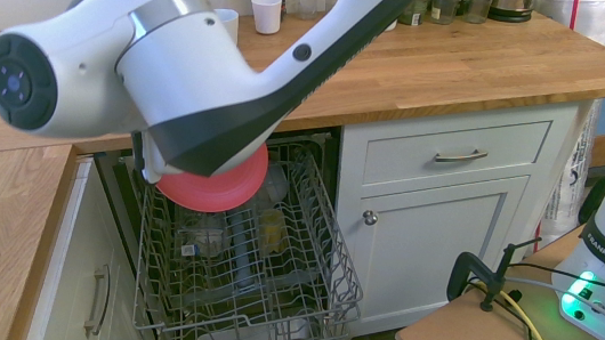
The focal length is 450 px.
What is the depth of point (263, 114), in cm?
34.7
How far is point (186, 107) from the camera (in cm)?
33.8
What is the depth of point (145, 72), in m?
0.339
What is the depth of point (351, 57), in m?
0.352
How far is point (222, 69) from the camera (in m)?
0.349
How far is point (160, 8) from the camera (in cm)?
33.6
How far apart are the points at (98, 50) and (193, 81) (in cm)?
7.1
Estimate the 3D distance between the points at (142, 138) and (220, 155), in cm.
18.4
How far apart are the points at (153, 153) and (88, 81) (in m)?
0.176
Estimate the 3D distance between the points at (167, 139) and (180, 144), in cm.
1.4
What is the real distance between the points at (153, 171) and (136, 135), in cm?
5.1
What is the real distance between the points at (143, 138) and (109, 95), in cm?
13.6
